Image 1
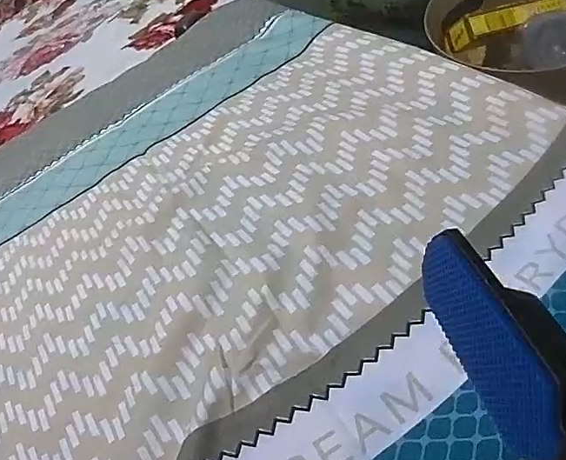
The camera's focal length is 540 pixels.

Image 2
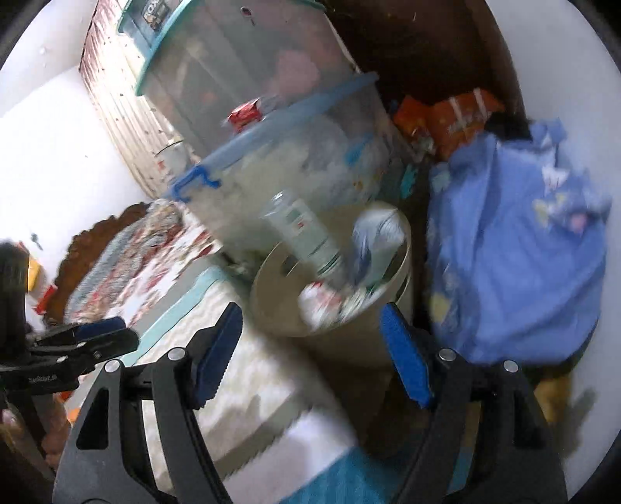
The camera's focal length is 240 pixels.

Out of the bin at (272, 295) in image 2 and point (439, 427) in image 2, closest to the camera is point (439, 427) in image 2.
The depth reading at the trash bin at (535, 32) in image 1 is 37.9 centimeters.
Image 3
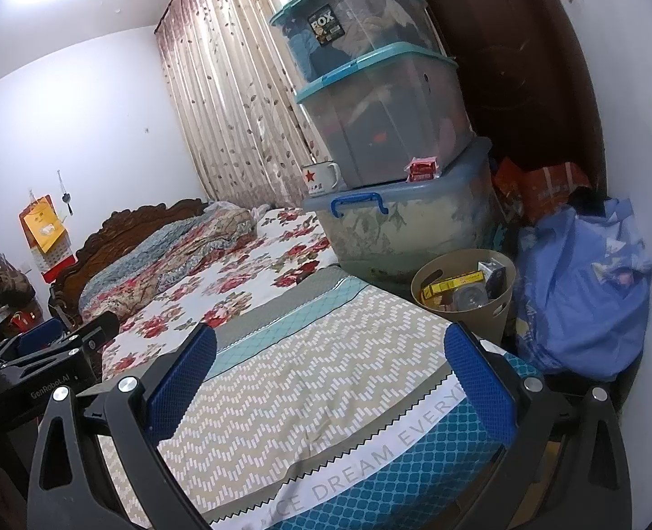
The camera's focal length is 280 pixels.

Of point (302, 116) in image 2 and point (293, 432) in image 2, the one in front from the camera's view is point (293, 432) in image 2.
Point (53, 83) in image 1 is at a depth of 85.4 centimeters.
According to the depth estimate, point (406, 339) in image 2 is 8.5 centimeters from the camera.
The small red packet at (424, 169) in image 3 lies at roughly 53.9 centimeters from the camera.
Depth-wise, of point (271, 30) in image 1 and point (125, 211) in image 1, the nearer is point (125, 211) in image 1.
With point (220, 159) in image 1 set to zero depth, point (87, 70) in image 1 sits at 40.3 centimeters.
